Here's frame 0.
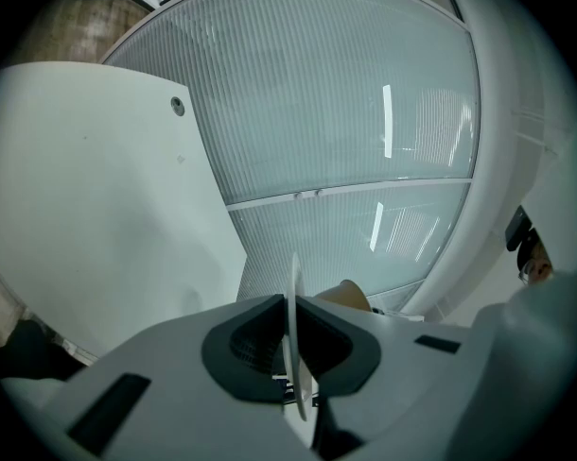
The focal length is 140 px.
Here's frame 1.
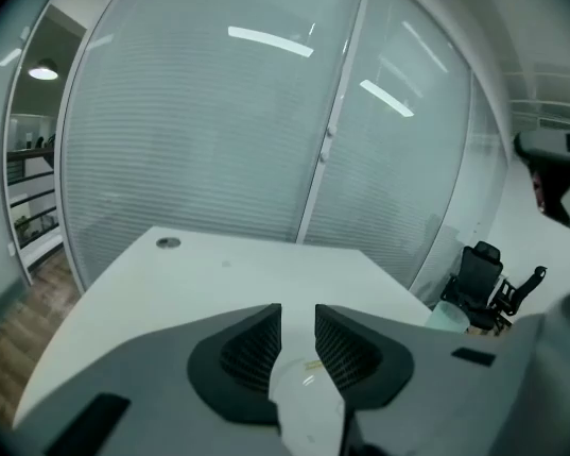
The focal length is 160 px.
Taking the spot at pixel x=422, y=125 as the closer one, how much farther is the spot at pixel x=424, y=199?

0.167 metres.

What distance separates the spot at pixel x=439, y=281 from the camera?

1.155 metres.

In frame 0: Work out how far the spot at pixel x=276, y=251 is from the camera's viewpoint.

0.878 metres.

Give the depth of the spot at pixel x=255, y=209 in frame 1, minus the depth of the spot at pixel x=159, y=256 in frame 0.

0.368 metres.

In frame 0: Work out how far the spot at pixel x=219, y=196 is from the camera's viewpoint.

0.539 metres.

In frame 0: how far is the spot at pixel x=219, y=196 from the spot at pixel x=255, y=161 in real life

0.221 metres.

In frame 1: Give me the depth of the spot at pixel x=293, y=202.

0.635 metres.

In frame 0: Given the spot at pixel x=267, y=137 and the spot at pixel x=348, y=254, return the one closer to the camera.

The spot at pixel x=267, y=137.

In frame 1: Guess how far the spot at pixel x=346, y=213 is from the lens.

0.693 metres.

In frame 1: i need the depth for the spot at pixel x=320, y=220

0.677 metres.

